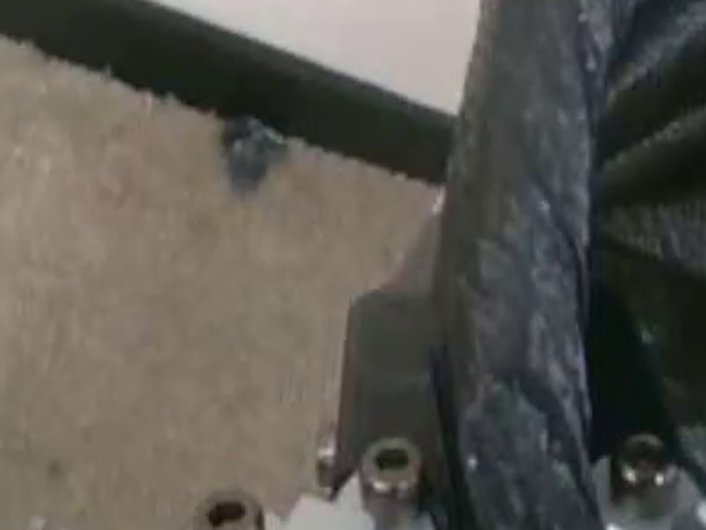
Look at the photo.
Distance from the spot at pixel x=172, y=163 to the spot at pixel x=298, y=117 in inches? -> Measured point to point, the spot at pixel x=298, y=117 and the spot at pixel x=172, y=163 are 3.4 inches apart.
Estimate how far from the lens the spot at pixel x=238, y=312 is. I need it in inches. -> Relative to the camera, the spot at pixel x=238, y=312 sits at a depth of 21.0 inches.
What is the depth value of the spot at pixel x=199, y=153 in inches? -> The spot at pixel x=199, y=153 has a depth from the camera of 22.1 inches.
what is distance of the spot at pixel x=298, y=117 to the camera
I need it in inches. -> The z-distance from the camera to the spot at pixel x=298, y=117 is 22.7 inches.
